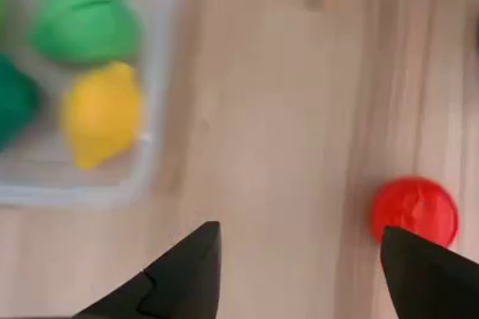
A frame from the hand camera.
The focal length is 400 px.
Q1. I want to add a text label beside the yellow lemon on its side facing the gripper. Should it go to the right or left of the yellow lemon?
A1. Right.

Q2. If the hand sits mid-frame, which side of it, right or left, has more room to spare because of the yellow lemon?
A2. Right.

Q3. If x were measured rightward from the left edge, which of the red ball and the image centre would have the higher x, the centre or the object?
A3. The object.

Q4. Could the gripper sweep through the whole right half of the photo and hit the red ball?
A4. Yes.

